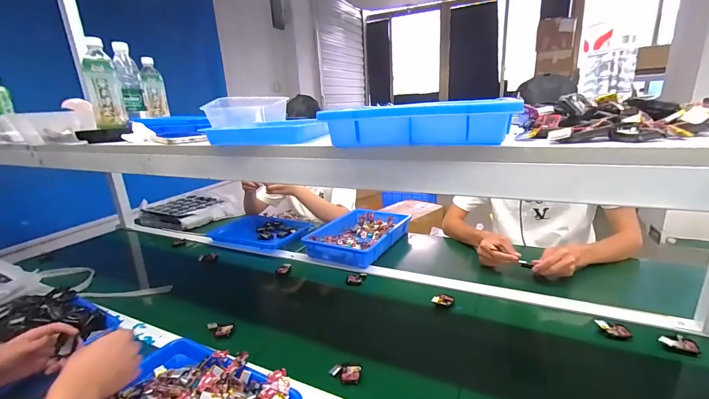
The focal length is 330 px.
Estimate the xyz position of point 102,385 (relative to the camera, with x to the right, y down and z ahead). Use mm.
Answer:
(-330, 244, 427)

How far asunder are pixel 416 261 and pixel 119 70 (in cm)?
90.6

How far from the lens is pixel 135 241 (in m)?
1.391

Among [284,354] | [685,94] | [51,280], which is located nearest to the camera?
[284,354]

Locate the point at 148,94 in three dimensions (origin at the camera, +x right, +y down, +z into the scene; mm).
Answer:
(-564, -287, 891)

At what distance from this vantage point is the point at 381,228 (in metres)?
1.160

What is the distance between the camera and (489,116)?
0.329 m

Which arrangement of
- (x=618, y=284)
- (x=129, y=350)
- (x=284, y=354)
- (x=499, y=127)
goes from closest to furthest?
(x=499, y=127) < (x=129, y=350) < (x=284, y=354) < (x=618, y=284)

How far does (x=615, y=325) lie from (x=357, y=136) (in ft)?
2.174

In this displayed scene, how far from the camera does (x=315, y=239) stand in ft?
3.338

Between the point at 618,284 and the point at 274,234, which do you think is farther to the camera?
the point at 274,234

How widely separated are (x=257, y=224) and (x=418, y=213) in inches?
62.35

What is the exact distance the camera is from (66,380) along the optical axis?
1.274 feet

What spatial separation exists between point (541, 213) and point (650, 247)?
6.095 ft

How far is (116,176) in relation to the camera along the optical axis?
1315 mm

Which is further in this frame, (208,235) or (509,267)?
(208,235)

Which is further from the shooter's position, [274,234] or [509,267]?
[274,234]

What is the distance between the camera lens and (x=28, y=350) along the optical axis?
548 millimetres

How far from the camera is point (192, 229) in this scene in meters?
1.290

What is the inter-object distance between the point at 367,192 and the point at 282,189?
1488mm

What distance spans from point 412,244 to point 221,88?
161.5 cm

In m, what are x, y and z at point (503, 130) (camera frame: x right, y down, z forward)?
(0.151, -0.070, 0.331)

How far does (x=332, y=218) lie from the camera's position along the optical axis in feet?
3.923
